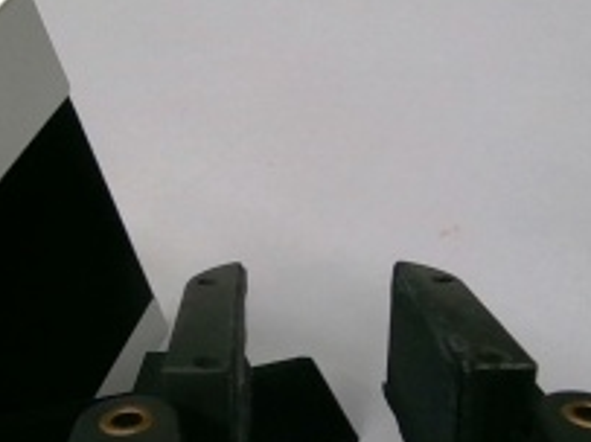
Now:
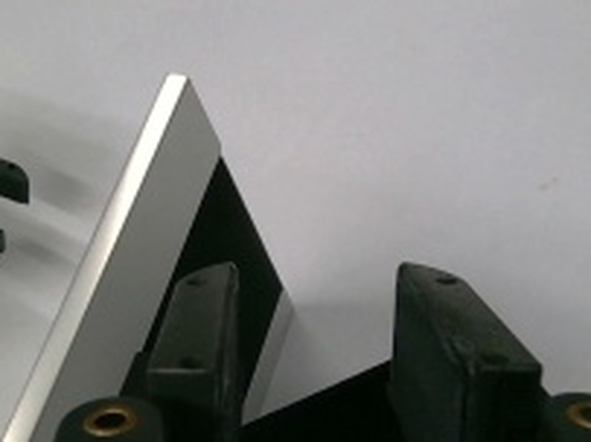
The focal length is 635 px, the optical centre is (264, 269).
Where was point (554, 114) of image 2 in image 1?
[463, 166]
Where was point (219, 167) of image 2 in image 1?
[65, 110]
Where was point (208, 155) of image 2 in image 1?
[47, 86]
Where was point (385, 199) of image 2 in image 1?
[283, 226]
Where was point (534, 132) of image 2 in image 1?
[441, 180]
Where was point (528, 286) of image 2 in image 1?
hidden
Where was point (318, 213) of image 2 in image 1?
[212, 232]
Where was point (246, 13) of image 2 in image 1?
[181, 36]
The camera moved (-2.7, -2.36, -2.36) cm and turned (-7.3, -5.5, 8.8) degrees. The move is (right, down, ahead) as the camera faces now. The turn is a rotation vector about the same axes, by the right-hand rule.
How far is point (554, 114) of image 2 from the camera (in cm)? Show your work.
Same point in image 1: (463, 166)
Lens distortion: small
Without the rotation = (463, 166) rotated by (7.3, 5.5, -8.8) degrees = (514, 39)
Shift in y = 39 - 114 = -75 px
Pixels from centre = 39 - 269 = -230 px
Depth = (focal length * move down - pixels from centre * move ahead) / shift = (635 * (-2.36) - (-230) * (-2.36)) / (-75) = (-1498.6 - 542.8) / (-75) = -2041.4 / (-75) = 27.2 cm
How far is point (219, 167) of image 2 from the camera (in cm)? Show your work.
Same point in image 1: (65, 110)
Lens distortion: small
Without the rotation = (65, 110) rotated by (7.3, 5.5, -8.8) degrees = (96, 55)
Shift in x = 96 - 219 = -123 px
Pixels from centre = 96 - 264 = -168 px
Depth = (focal length * move right - pixels from centre * move ahead) / shift = (635 * (-2.7) - (-168) * (-2.36)) / (-123) = (-1714.5 - 396.48) / (-123) = -2110.98 / (-123) = 17.2 cm
